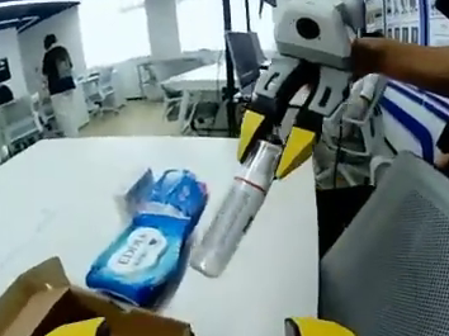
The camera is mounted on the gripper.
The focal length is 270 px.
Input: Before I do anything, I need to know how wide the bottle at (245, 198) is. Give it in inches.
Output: 1.0 in
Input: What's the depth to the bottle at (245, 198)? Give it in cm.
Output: 20.3 cm
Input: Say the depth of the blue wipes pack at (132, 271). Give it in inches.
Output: 14.1 in
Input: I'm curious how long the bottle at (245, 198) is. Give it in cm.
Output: 11.9 cm
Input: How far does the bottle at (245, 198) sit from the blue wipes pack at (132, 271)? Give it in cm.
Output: 22.5 cm
